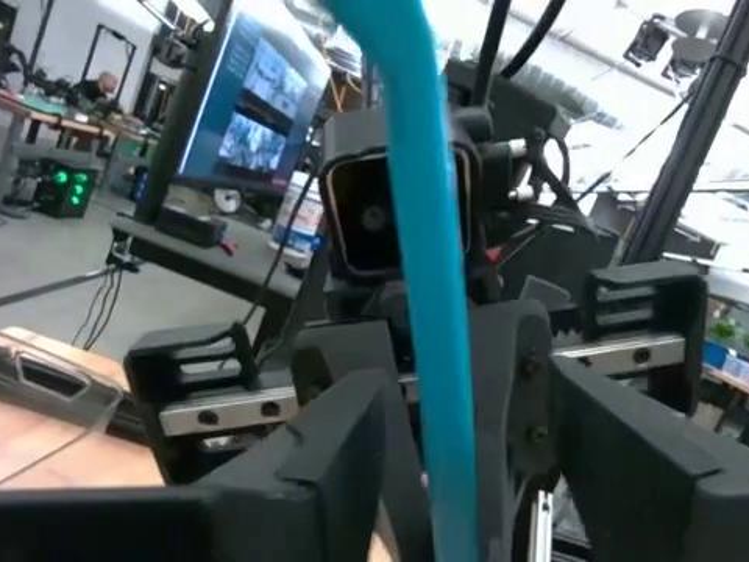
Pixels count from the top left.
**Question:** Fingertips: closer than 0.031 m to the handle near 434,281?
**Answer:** Nope.

